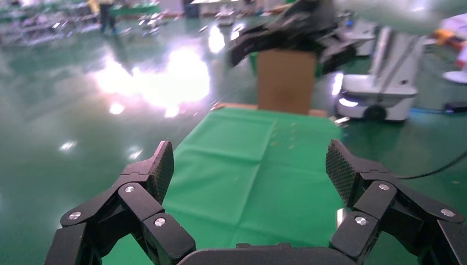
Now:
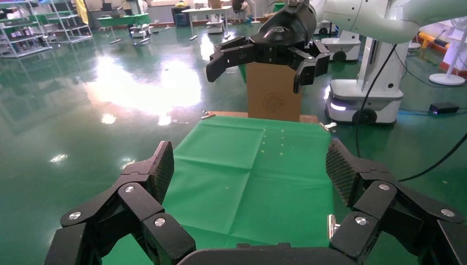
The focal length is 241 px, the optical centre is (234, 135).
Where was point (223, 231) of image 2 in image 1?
[232, 221]
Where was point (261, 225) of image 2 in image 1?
[271, 217]
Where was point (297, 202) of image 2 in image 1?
[306, 196]
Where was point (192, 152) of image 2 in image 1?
[201, 143]
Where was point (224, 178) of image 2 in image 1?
[234, 169]
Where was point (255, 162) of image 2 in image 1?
[265, 154]
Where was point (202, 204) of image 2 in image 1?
[211, 194]
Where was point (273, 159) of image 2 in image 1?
[283, 152]
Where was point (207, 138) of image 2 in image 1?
[216, 129]
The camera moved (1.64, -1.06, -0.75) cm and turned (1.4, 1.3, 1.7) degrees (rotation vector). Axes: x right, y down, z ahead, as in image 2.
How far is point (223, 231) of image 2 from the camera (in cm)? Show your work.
Same point in image 1: (232, 221)
Lens distortion: small
Without the rotation = (232, 221) rotated by (-1.4, -1.3, -1.7) degrees = (229, 228)
Disparity in x = 229 - 223 = 6 px, too small to triangulate
Depth by eye ≈ 63.4 cm
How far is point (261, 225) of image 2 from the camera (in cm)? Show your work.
Same point in image 1: (271, 217)
Lens distortion: small
Without the rotation = (271, 217) rotated by (-1.4, -1.3, -1.7) degrees = (268, 222)
Disparity in x = 268 - 261 = 7 px, too small to triangulate
Depth by eye ≈ 65.1 cm
